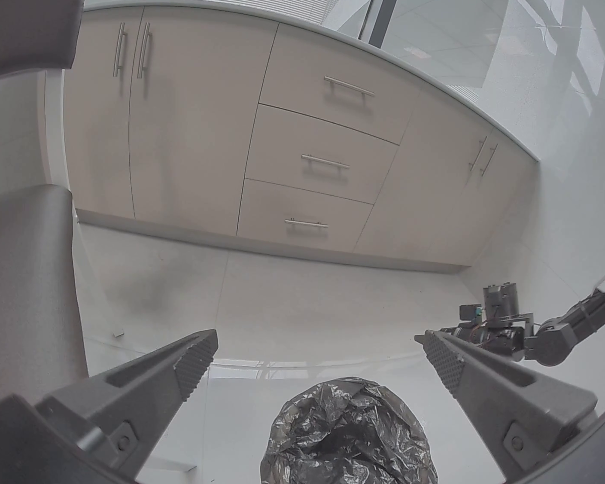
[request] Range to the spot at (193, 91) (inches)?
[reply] 18.9 inches from the camera.
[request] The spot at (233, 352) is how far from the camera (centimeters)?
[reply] It's roughly 55.8 centimeters from the lens.
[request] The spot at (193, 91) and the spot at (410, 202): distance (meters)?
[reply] About 0.798 meters apart.
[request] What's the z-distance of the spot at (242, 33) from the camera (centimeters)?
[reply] 40.8 centimeters from the camera.
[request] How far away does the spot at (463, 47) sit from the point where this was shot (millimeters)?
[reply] 790 millimeters from the camera.
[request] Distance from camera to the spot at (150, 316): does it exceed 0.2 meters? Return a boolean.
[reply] true
